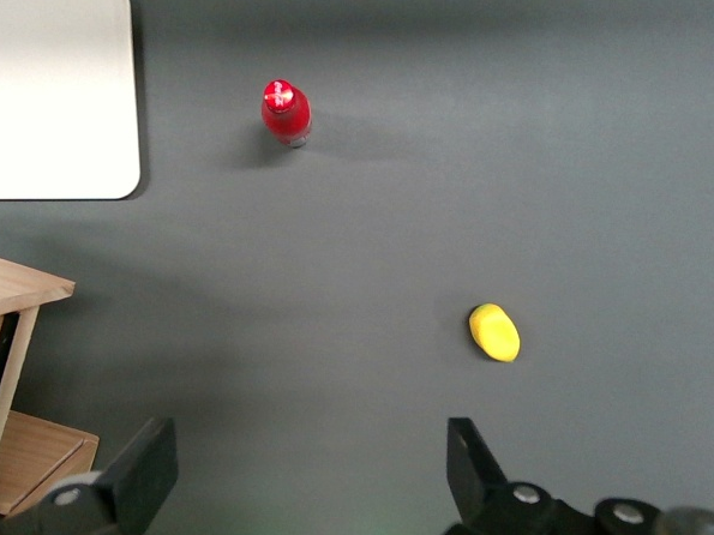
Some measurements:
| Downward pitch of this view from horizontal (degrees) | 81 degrees |
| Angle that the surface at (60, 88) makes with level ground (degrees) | 0 degrees |
